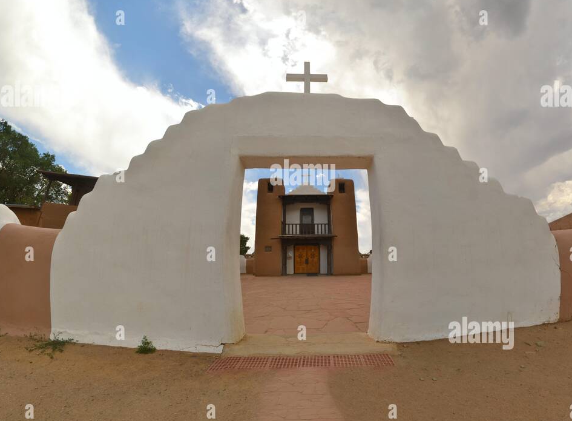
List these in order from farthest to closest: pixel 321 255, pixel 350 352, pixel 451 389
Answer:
pixel 321 255 > pixel 350 352 > pixel 451 389

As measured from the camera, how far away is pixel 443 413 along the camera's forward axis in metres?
3.51

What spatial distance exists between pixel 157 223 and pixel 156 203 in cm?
29

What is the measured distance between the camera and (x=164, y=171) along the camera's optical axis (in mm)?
5516

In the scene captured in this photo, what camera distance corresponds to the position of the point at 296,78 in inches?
240

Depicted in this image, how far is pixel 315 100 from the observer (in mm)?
5665

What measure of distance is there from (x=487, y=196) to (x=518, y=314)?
177 cm

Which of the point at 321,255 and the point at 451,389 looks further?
the point at 321,255

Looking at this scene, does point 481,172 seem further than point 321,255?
No

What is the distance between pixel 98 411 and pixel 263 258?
17.7 metres

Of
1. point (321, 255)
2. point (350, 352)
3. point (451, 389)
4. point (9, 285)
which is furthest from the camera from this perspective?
point (321, 255)

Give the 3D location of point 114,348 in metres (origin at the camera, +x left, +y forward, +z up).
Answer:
(2.39, 5.33, -1.92)

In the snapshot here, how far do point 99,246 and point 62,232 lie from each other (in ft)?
2.17

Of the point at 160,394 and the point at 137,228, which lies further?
the point at 137,228

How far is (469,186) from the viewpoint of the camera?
5.39 m

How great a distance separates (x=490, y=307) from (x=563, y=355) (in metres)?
0.98

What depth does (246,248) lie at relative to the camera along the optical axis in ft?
113

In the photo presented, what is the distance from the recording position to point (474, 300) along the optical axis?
5.23m

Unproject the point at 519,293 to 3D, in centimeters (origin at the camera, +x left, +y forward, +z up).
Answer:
(-344, 531, -122)

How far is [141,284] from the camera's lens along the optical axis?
17.6 feet

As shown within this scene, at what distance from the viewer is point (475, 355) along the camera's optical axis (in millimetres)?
4765

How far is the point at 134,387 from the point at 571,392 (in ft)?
15.3

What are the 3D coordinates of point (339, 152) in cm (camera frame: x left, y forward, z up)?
(-80, 548, 86)
